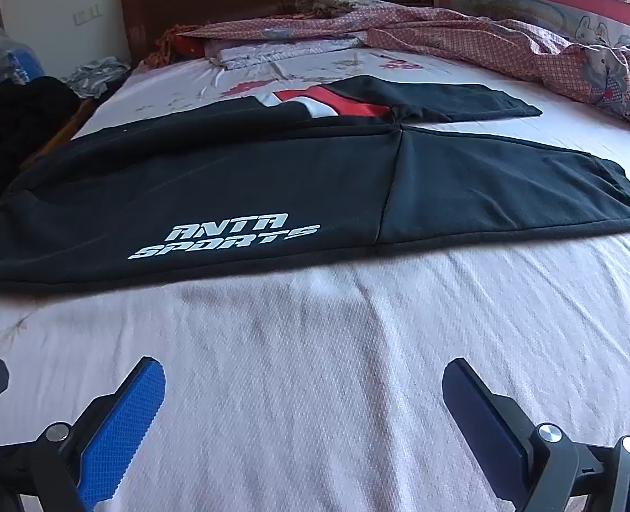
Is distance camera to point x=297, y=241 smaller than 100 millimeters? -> no
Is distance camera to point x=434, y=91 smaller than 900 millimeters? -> yes
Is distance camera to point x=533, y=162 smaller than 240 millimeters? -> no
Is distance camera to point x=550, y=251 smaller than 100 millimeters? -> no
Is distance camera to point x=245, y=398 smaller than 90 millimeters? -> no
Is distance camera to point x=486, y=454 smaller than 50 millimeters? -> no
